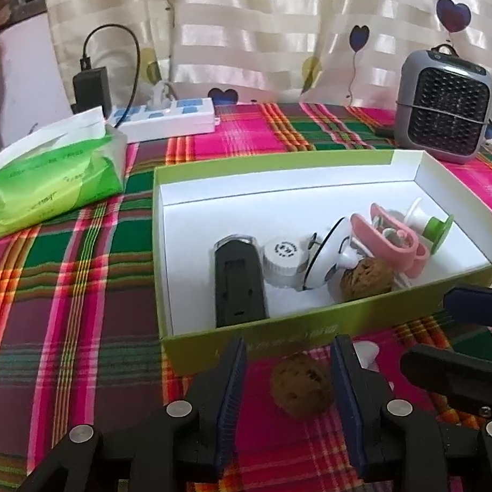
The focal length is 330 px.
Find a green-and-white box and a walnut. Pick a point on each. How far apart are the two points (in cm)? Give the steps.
Green-and-white box: at (287, 328), depth ≈ 14.3 cm
Walnut: at (366, 276), depth ≈ 17.2 cm
Offset in the image plane ≈ 4.7 cm
Depth offset = 17.2 - 14.3 = 2.9 cm
Total distance = sqrt(offset in the image plane^2 + depth offset^2) = sqrt(4.7^2 + 2.9^2) = 5.5 cm
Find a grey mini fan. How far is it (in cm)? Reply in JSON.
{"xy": [446, 106], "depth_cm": 32.5}
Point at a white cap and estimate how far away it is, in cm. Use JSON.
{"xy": [281, 257], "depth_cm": 18.7}
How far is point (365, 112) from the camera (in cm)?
48.8
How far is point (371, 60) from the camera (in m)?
0.440
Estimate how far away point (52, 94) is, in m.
0.359
